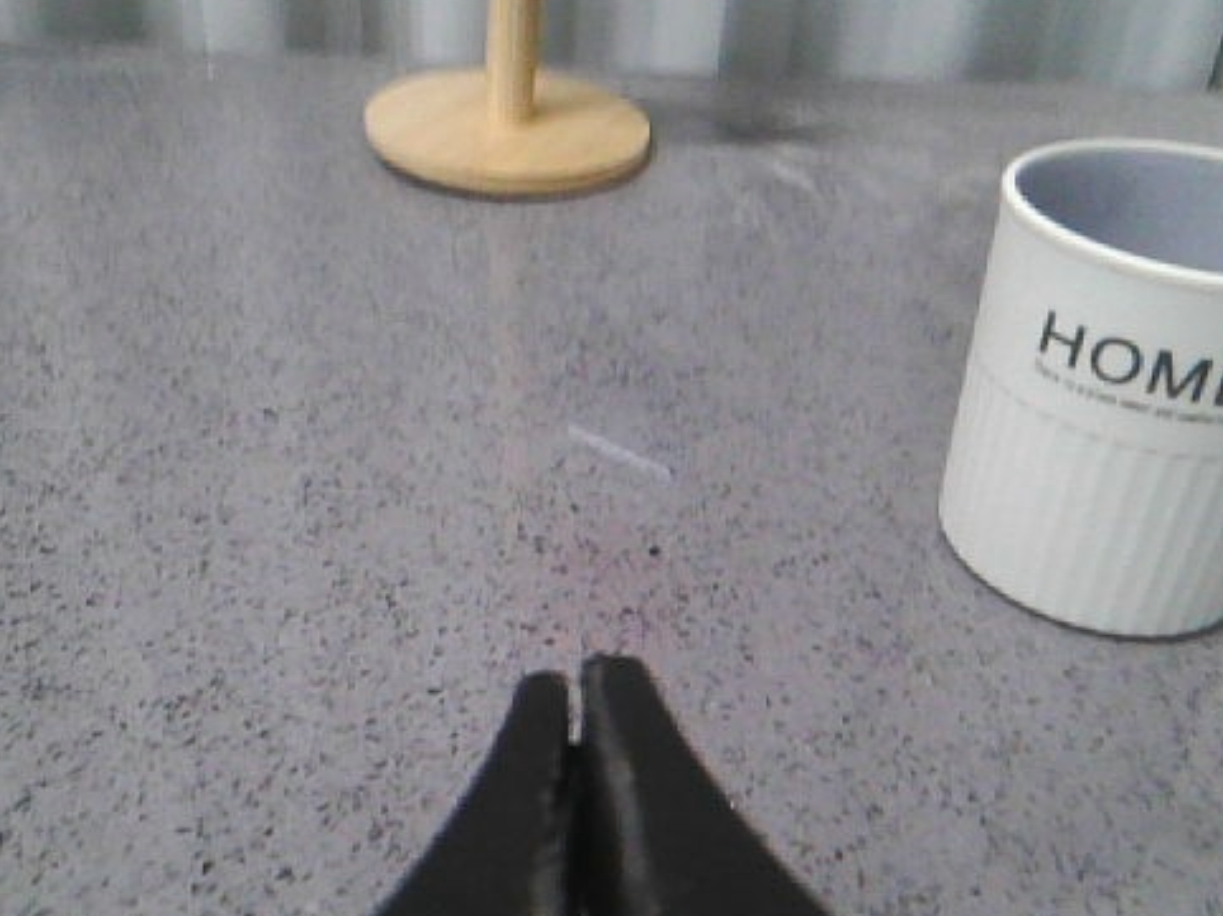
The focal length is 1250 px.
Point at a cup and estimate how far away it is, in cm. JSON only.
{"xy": [1181, 318], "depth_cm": 25.2}
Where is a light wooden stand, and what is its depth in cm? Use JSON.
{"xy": [508, 128], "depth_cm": 54.6}
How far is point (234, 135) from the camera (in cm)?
55.9
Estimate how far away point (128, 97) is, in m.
0.595
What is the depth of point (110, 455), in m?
0.347
